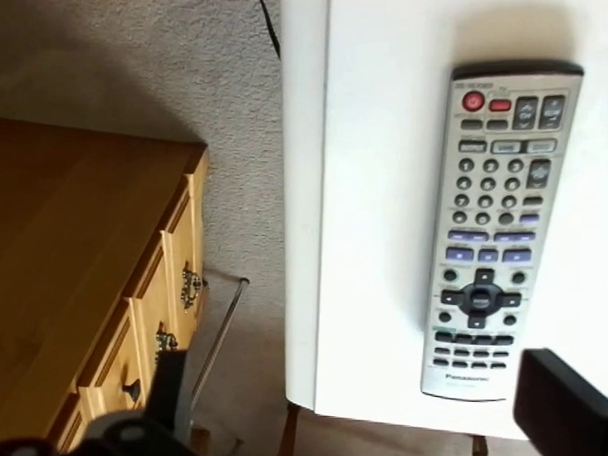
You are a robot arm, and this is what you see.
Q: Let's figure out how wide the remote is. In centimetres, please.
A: about 5cm
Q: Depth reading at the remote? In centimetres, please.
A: about 25cm
